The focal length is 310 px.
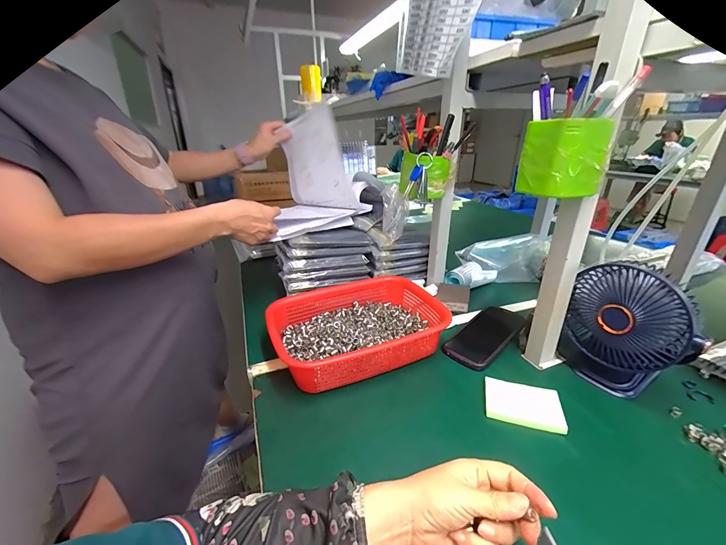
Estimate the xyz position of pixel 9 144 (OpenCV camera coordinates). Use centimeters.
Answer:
(-43.7, -15.9, 38.9)

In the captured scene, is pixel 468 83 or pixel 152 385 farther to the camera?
pixel 468 83

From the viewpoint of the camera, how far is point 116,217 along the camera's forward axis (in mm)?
426

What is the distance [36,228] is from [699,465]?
829 millimetres

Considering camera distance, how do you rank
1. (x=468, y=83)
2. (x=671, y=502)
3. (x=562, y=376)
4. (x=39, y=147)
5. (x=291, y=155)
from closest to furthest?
(x=671, y=502), (x=39, y=147), (x=562, y=376), (x=468, y=83), (x=291, y=155)

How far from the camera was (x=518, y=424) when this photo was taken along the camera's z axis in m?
0.409

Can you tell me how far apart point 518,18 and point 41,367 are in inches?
43.26

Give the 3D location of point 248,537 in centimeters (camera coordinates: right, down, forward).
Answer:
(-9.1, 21.1, 25.1)

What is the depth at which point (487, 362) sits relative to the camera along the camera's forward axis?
50.3 centimetres

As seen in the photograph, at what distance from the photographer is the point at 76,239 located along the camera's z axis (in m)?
0.405

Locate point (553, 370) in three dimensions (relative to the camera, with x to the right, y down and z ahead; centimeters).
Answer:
(30.8, 15.9, 50.8)

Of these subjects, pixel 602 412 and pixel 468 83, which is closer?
pixel 602 412

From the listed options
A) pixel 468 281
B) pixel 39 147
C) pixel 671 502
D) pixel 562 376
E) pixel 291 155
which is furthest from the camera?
pixel 291 155

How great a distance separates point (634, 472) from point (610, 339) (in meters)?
0.168

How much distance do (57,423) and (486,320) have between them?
0.745m

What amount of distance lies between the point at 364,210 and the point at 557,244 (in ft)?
1.512

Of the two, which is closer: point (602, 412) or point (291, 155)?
point (602, 412)

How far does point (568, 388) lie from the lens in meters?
0.474

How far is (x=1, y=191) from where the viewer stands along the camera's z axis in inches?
14.10

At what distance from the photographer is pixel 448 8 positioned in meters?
0.549

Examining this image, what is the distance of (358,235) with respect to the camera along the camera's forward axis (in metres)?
0.735

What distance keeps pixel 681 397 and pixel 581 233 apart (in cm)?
28.5

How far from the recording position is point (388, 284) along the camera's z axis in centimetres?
65.7
